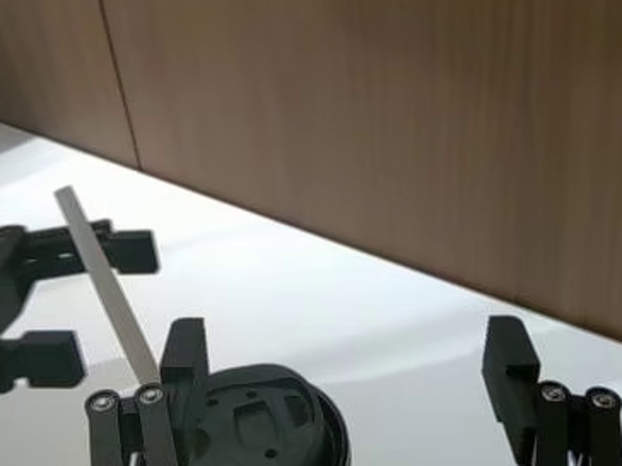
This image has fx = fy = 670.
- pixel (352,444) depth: 42 centimeters.
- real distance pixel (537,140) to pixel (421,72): 10 centimeters.
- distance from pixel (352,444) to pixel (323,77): 29 centimeters.
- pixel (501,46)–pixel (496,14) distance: 2 centimeters.
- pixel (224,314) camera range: 53 centimeters.
